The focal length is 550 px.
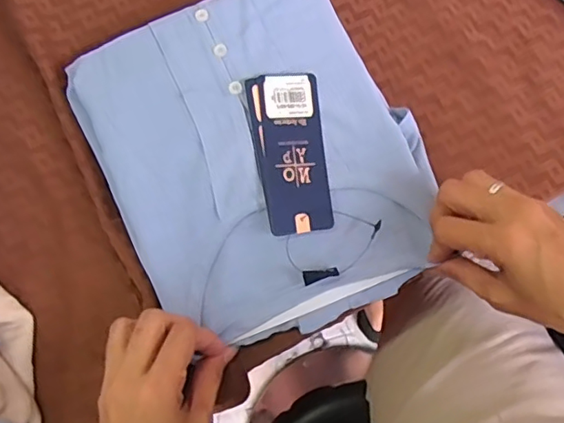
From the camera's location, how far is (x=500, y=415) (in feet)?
1.471

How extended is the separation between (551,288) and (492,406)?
0.166 metres

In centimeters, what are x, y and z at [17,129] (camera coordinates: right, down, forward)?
(-21.8, -6.8, 45.2)

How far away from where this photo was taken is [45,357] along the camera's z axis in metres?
0.406

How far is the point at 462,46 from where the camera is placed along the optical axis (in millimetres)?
456

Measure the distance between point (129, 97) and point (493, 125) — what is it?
286 millimetres

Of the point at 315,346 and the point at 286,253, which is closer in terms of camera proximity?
the point at 286,253

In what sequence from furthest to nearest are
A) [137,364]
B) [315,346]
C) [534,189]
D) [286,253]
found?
[315,346]
[534,189]
[286,253]
[137,364]

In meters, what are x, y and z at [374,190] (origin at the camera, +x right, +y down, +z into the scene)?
(0.068, -0.016, 0.404)

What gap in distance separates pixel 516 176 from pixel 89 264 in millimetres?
340

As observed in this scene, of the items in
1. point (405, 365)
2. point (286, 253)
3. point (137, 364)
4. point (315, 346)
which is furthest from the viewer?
point (315, 346)

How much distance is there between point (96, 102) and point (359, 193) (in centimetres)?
20.8

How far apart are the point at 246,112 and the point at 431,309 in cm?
25.1

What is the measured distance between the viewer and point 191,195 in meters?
0.397

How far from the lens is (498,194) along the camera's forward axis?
358 mm

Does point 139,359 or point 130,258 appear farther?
point 130,258

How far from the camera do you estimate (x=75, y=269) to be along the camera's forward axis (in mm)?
423

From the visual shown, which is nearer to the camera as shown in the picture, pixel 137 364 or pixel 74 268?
pixel 137 364

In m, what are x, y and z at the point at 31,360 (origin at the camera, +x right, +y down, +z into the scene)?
(-0.183, 0.108, 0.404)

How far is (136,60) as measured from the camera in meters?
0.419

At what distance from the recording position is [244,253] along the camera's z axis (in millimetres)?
387

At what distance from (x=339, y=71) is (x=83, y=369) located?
0.959 feet

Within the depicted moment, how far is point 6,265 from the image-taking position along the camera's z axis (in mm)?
420
